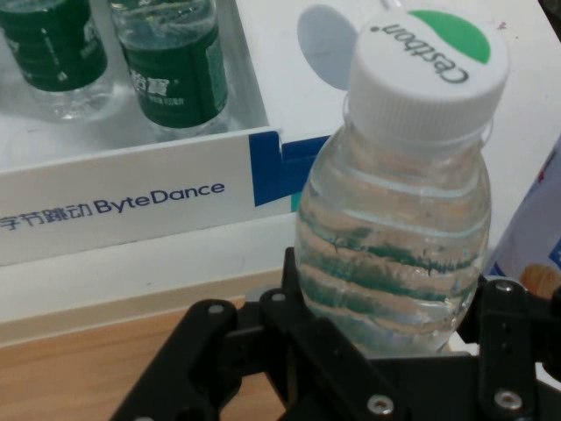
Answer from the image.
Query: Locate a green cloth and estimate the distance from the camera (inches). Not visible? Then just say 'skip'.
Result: skip
Query: At which pixel can you see a bottle, and how far away, in inches? Not visible? Then just say 'skip'.
Result: (399, 237), 5.3 inches
Query: Could you estimate how far the spot at pixel (169, 146) is from the camera?
Result: I'd say 11.1 inches.
